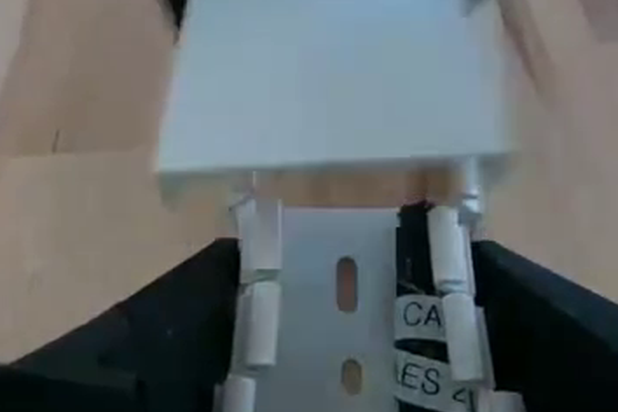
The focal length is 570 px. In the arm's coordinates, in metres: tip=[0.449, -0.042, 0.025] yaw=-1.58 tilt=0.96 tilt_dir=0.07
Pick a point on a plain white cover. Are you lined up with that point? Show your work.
Plain white cover: pixel (339, 70)
Spot straight below the gripper: (355, 268)
Error right in the image ≈ 0.001 m
Error up in the image ≈ 0.010 m
Image right, in the arm's axes = (cos(yaw), sin(yaw)) = (cos(-1.58), sin(-1.58)) = (-0.009, -1.000)
Image up, in the arm's axes = (-sin(yaw), cos(yaw)) = (1.000, -0.009)
Move = error right · image right + error up · image up = 0.001 · (-0.009, -1.000) + 0.010 · (1.000, -0.009) = (0.010, -0.001) m
Target = tip + move = (0.449, -0.042) + (0.010, -0.001) = (0.459, -0.043) m
Distance to move = √(0.010² + (-0.001)²) = 0.010 m
Lined up (within 0.02 m)? 0.010 < 0.02, so yes
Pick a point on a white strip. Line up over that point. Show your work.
White strip: pixel (428, 390)
Spot straight below the gripper: (355, 268)
Error right in the image ≈ 0.012 m
Error up in the image ≈ -0.022 m
Image right, in the arm's axes = (cos(yaw), sin(yaw)) = (cos(-1.58), sin(-1.58)) = (-0.009, -1.000)
Image up, in the arm's axes = (-sin(yaw), cos(yaw)) = (1.000, -0.009)
Move = error right · image right + error up · image up = 0.012 · (-0.009, -1.000) + (-0.022) · (1.000, -0.009) = (-0.022, -0.012) m
Target = tip + move = (0.449, -0.042) + (-0.022, -0.012) = (0.427, -0.054) m
Distance to move = √((-0.022)² + (-0.012)²) = 0.025 m
Lined up before moving (within 0.02 m)? 0.025 ≥ 0.02, so no
